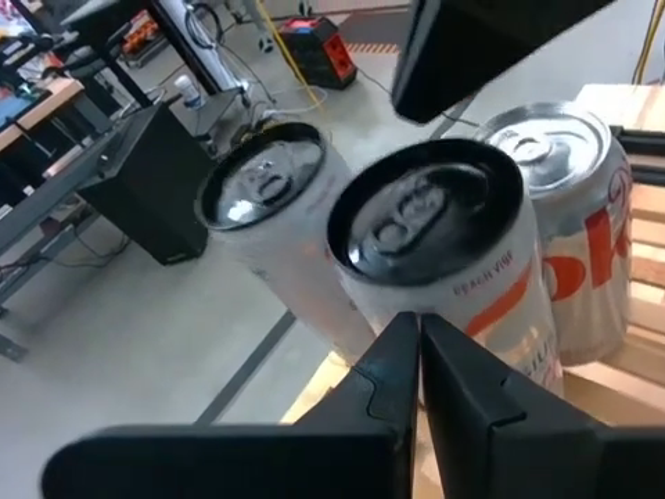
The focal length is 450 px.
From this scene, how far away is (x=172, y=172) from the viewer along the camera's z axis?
227.1 centimetres

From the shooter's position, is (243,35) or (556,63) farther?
(243,35)

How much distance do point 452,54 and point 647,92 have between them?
1.902 feet

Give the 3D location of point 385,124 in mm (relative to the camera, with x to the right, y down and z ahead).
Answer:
(285, -660, 2355)

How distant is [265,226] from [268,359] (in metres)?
1.612

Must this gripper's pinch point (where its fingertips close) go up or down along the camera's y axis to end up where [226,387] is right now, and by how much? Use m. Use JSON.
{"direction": "down", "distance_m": 0.490}

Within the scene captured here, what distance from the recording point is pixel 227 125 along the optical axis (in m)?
3.164

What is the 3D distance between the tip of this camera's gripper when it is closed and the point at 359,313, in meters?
0.082

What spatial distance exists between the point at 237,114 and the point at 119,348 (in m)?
1.792

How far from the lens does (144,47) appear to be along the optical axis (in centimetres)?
503.1

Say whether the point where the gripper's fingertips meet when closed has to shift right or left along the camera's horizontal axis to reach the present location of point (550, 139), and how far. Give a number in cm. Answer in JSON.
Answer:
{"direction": "right", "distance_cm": 5.8}

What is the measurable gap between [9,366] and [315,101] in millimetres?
2219

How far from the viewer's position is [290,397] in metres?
1.534

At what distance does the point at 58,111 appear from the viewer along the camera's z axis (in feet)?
7.565

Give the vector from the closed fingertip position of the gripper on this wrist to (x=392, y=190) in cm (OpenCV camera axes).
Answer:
(-0.4, -3.7, 1.9)

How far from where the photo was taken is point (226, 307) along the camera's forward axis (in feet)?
6.531

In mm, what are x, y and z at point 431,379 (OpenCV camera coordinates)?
(19, 25, 86)

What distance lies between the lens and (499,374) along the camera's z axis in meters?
0.069

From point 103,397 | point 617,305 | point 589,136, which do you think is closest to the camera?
point 589,136

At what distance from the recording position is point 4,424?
2.173 meters

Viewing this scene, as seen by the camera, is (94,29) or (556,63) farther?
(94,29)

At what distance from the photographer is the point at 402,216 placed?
0.119 metres

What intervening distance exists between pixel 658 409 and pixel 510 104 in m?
2.048

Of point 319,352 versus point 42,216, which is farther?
point 42,216

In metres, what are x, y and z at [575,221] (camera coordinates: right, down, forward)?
(0.081, -0.010, 0.142)

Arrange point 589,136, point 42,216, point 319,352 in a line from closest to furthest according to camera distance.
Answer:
point 589,136, point 319,352, point 42,216

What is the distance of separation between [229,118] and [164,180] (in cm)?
117.1
